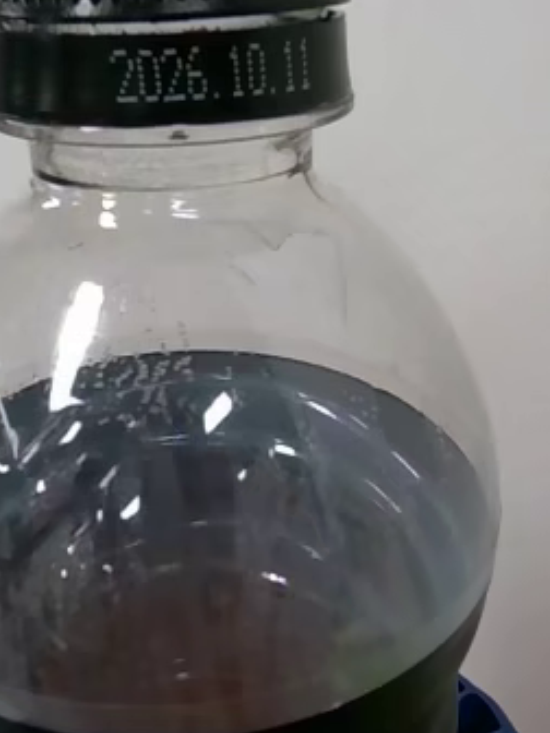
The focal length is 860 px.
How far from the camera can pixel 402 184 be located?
0.333 meters

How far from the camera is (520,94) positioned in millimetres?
309

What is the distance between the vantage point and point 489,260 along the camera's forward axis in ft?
1.101

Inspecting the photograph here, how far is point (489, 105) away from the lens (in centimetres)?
31.4

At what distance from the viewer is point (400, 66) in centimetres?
31.8

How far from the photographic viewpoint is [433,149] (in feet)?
1.068

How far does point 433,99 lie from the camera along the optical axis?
0.319m

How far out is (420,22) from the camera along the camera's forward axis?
0.310m
